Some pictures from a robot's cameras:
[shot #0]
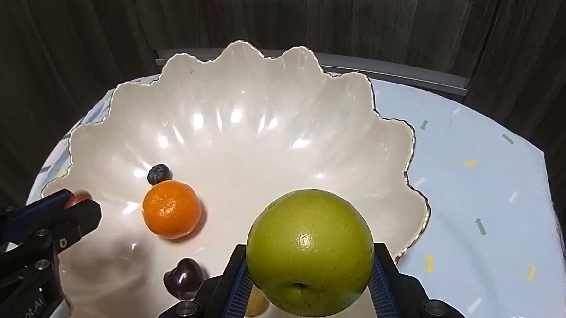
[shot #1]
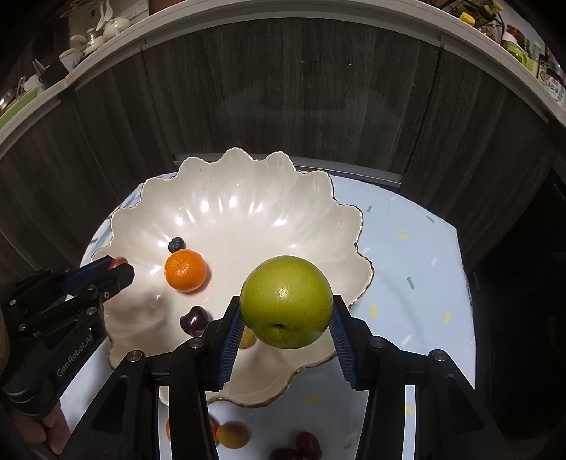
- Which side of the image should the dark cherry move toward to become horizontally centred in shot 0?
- Right
